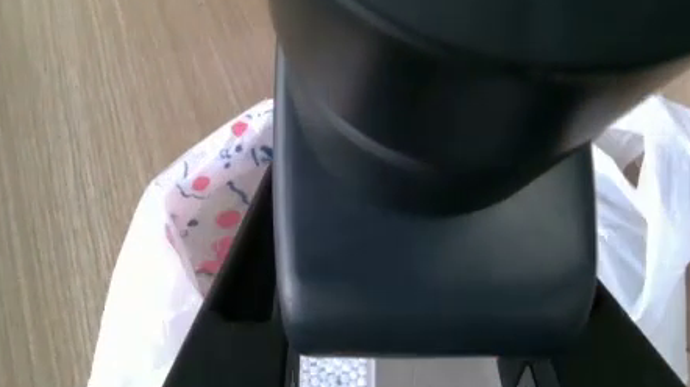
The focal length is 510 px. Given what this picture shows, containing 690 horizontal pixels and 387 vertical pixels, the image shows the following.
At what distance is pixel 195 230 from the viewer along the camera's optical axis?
0.339m

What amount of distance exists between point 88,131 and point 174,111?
0.065m

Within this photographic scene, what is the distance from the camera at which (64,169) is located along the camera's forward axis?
37.0 centimetres

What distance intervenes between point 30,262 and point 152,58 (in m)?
0.187

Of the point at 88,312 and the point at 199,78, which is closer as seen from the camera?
the point at 88,312

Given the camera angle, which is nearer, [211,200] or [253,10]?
[211,200]

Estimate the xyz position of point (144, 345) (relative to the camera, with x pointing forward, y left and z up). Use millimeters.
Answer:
(238, 94, -72)

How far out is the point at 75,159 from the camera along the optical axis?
0.374 meters

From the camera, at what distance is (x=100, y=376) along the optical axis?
0.225m

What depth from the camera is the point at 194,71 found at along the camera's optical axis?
1.378ft

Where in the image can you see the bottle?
(436, 145)

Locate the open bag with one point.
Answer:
(178, 270)

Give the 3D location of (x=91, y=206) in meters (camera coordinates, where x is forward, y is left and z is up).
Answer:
(0.360, 0.181, -0.009)

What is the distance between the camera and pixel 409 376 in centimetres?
31.0

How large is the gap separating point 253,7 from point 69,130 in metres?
0.191

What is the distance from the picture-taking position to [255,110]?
324 mm

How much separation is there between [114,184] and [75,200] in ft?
0.093

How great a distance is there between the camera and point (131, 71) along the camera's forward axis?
0.413 metres
